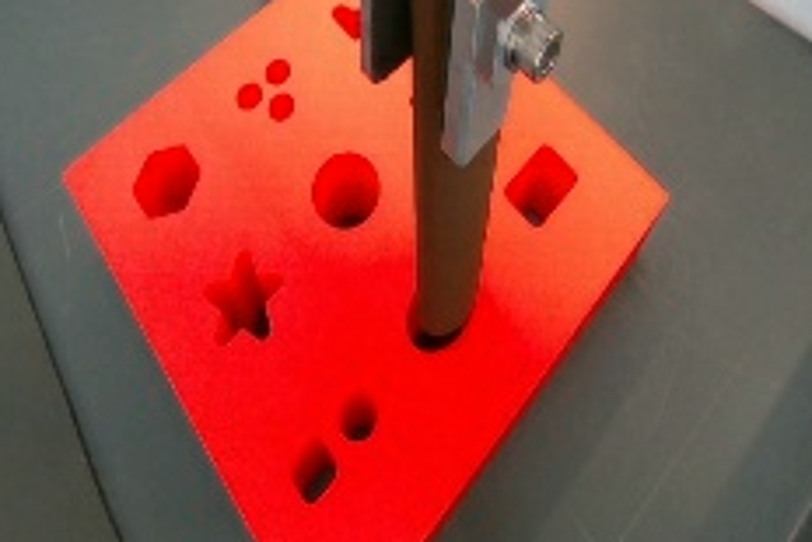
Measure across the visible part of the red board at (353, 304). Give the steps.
True size: about 23.7 cm
Opposite edges: (115, 131), (512, 419)
Apparent size = sqrt((512 - 115)^2 + (419 - 131)^2) = 490 px
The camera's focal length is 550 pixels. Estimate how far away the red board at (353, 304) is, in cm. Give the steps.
Distance from the camera = focal length * true size / apparent size = 550 * 23.7 / 490 = 26.6 cm
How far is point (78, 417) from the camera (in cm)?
28.9
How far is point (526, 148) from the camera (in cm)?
29.4
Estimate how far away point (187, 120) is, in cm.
30.4
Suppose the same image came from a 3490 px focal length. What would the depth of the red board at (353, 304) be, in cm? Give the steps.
Distance from the camera = focal length * true size / apparent size = 3490 * 23.7 / 490 = 168.8 cm
